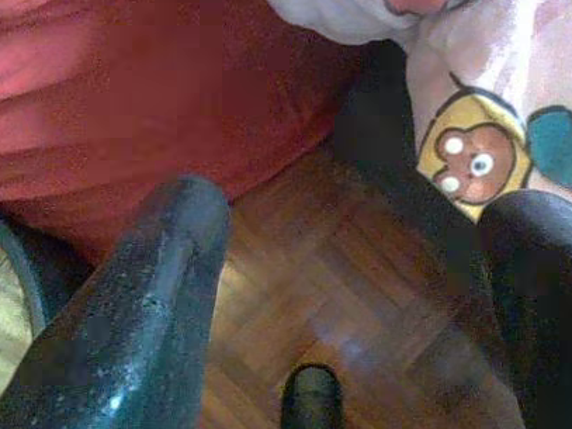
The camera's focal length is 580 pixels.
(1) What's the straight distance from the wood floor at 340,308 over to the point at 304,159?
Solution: Roughly 18.8 cm.
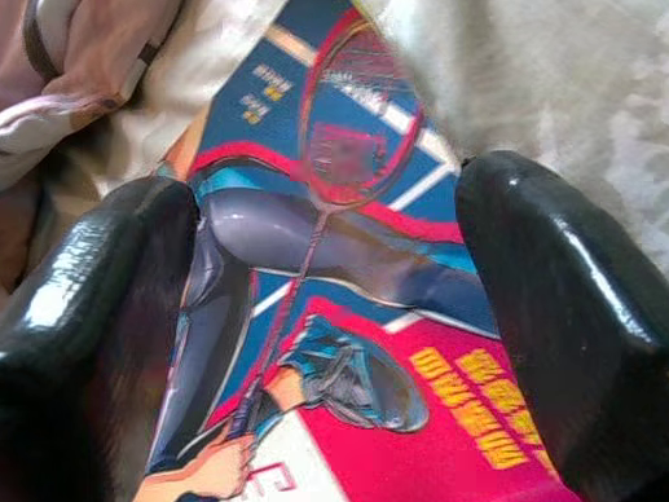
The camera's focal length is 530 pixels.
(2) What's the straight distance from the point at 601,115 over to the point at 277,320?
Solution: Roughly 9.8 cm.
